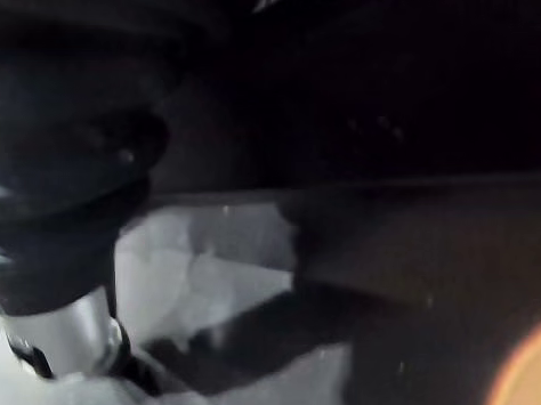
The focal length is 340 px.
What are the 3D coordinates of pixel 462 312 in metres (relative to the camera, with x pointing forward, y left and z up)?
(0.065, -0.034, -0.020)

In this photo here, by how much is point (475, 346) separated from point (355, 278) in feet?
0.080

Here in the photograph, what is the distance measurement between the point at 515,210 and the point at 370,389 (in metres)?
0.045

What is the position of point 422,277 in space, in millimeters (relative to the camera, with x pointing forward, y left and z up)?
(72, -30, -15)

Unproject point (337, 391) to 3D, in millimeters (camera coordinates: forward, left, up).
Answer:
(66, -13, -36)

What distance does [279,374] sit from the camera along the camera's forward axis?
74 mm

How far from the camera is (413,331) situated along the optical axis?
66mm

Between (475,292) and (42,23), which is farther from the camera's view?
(475,292)

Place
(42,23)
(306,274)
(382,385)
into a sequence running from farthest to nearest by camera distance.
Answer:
(306,274) > (382,385) > (42,23)

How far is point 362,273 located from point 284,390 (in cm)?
3.0

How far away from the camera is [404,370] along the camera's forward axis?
63mm

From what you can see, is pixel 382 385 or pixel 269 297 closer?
pixel 382 385

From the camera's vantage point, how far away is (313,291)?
3.22 inches

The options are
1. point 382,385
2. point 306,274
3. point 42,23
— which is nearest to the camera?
point 42,23

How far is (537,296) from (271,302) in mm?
50

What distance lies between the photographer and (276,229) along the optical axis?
98 mm

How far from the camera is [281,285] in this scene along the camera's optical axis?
3.40 inches

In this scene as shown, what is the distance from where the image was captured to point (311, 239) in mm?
92

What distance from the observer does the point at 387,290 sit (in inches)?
2.89

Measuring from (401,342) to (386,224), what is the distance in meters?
0.028

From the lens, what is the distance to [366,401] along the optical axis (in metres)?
0.063

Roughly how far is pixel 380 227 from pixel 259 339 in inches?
1.52
